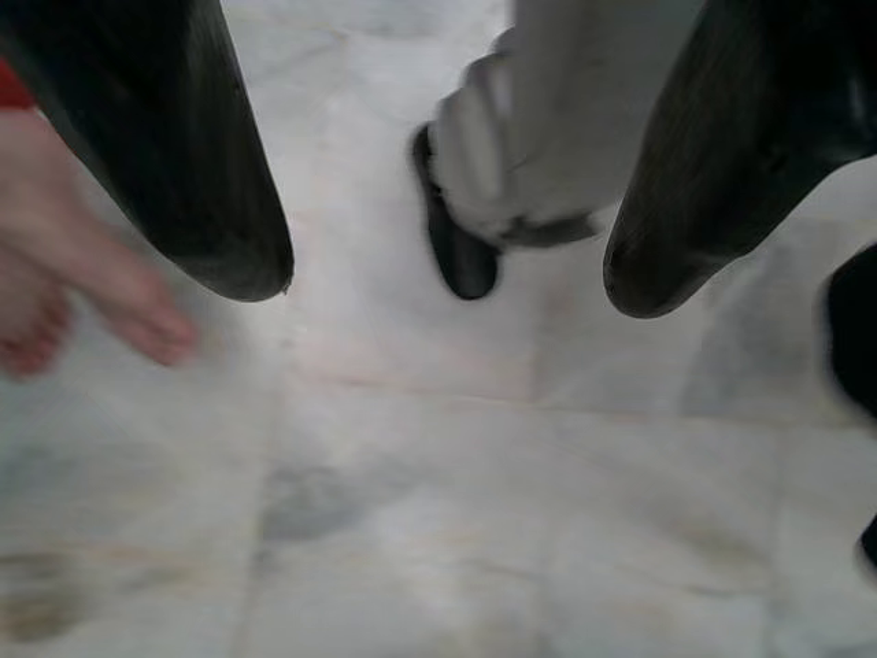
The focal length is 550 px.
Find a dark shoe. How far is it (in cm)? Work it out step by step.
Position in the image: (467, 261)
Edge pixels: (414, 166), (488, 294)
Size in pixels = sqrt((488 - 414)^2 + (294 - 166)^2) = 148 px
True size ≈ 15.3 cm
Depth = focal length * true size / size in pixels = 550 * 15.3 / 148 = 56.9 cm
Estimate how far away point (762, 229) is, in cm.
7.4
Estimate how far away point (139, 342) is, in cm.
48.0
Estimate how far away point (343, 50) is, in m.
0.57
